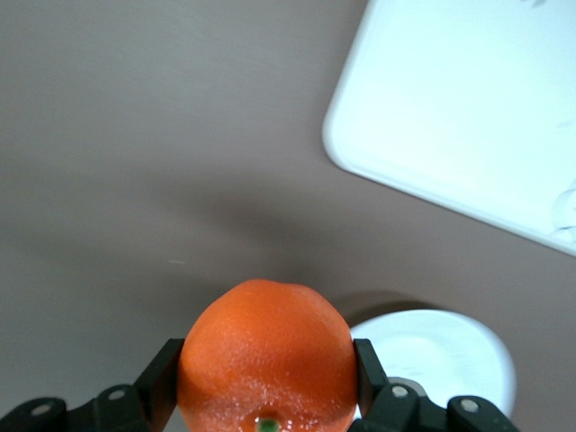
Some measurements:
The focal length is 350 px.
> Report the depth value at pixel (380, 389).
0.115m
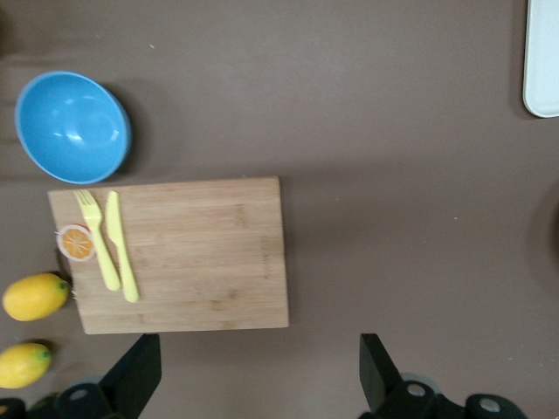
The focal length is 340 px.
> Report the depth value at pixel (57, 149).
0.442m
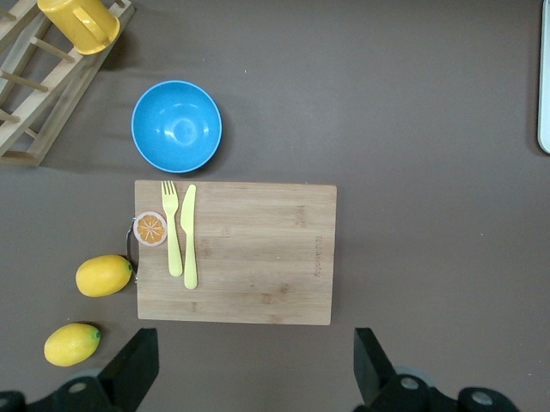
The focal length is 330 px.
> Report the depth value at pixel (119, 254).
0.566m
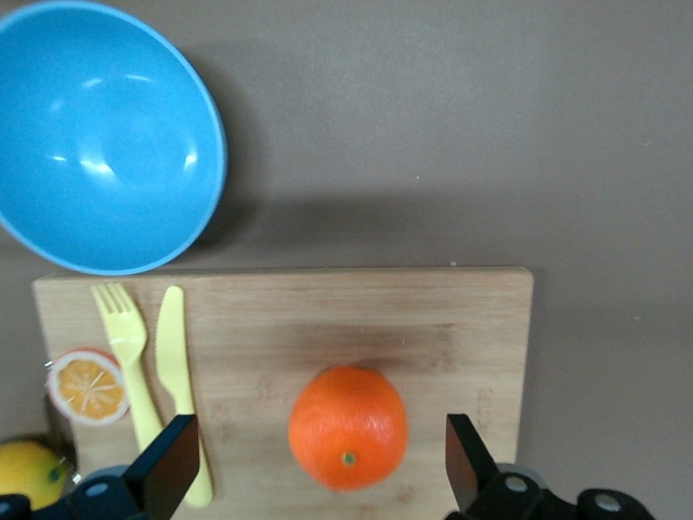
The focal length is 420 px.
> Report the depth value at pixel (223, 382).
0.292m
